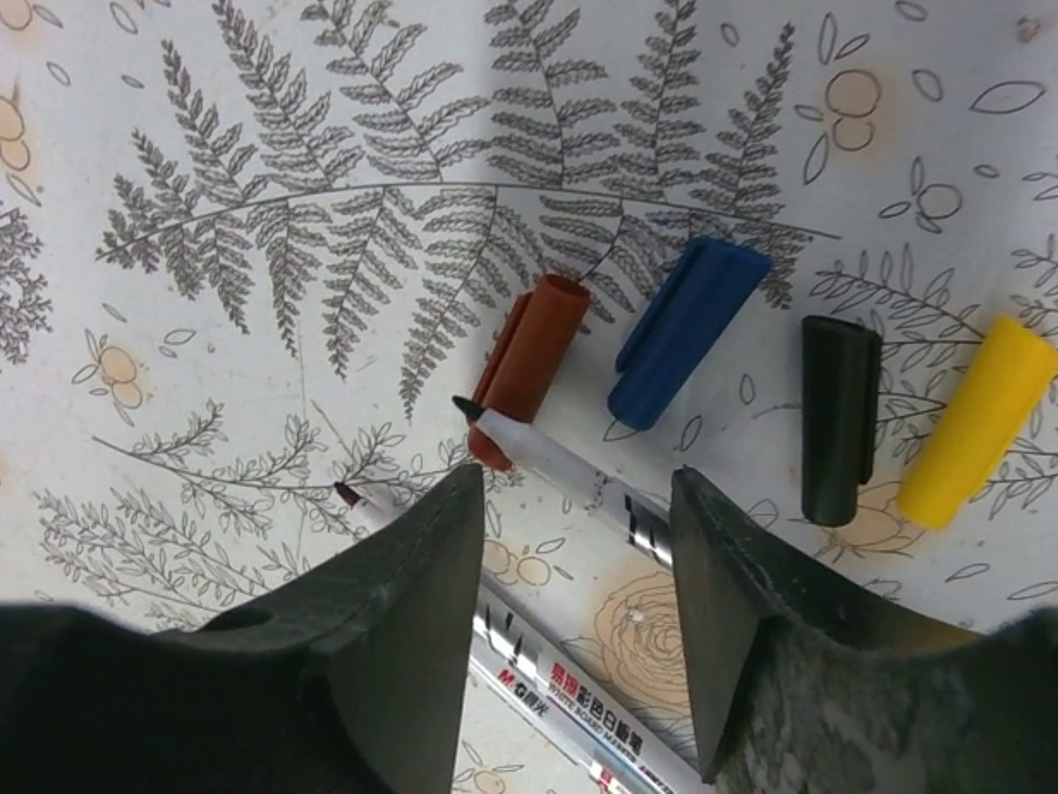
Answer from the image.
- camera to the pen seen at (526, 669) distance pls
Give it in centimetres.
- 17.8 cm.
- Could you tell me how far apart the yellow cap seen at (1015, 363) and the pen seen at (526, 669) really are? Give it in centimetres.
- 12.4 cm.
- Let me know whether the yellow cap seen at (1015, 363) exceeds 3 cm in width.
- No.
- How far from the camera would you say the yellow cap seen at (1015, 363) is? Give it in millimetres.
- 129 mm.
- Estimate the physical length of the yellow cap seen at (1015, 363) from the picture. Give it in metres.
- 0.041 m.
